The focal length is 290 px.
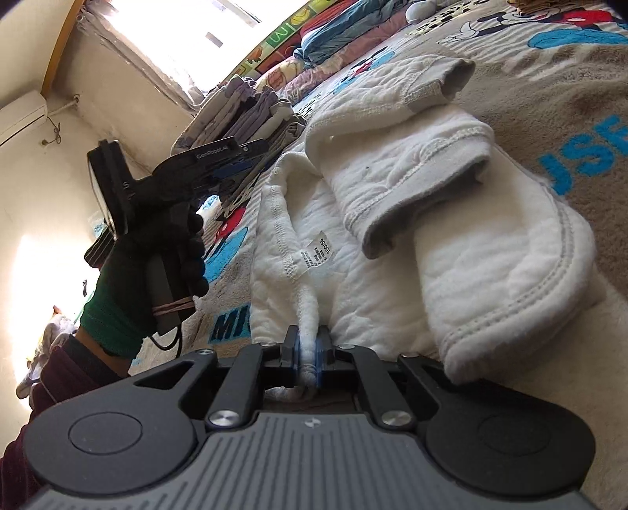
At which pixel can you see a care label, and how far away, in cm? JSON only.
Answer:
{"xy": [316, 257], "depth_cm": 15.6}

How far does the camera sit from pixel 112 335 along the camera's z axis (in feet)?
0.66

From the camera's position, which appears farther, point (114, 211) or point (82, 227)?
point (82, 227)

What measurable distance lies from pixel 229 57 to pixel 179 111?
540mm

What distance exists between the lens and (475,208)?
0.09m

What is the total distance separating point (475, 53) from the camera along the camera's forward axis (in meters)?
0.23

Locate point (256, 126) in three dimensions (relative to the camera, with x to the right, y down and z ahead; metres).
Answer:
(-0.110, -0.284, 0.546)

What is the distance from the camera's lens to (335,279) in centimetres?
13.9

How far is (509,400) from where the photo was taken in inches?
2.15

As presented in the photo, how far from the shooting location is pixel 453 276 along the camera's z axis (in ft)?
0.26

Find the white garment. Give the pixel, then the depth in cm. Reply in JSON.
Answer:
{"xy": [412, 204], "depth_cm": 10.3}

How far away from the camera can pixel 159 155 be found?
2.05m

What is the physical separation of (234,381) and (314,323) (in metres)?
0.06

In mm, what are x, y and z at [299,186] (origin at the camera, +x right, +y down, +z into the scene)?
(-8, -60, 218)

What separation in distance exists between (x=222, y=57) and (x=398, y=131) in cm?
195.5

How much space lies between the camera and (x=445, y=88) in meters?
0.13

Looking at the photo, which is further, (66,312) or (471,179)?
(66,312)

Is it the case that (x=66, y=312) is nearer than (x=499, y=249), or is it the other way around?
(x=499, y=249)

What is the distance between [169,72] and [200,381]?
6.706 feet
